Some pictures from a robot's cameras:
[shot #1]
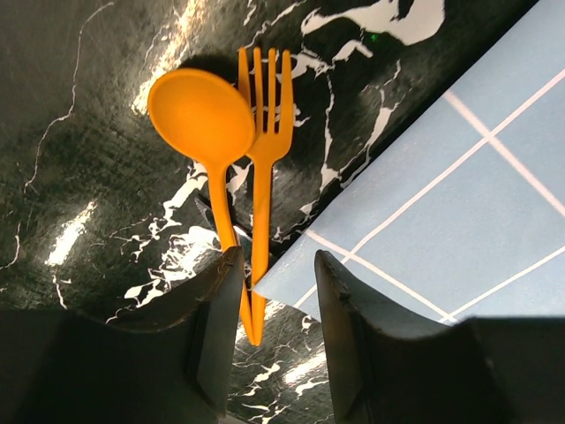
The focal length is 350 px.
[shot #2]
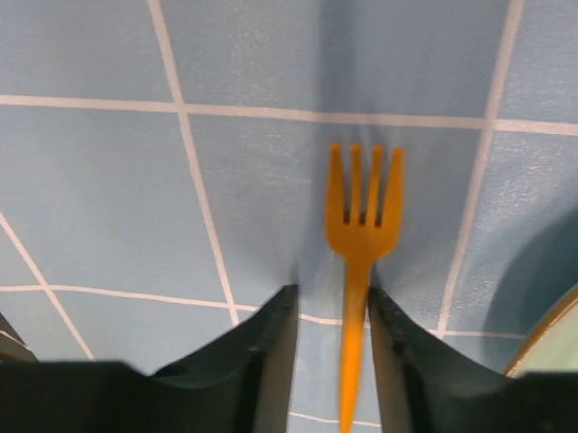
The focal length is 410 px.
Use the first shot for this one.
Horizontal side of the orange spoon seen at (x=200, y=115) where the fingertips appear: right
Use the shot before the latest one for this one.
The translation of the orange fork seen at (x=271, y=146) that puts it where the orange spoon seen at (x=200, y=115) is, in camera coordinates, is 1.0in left, 0.3in up and 0.6in back.
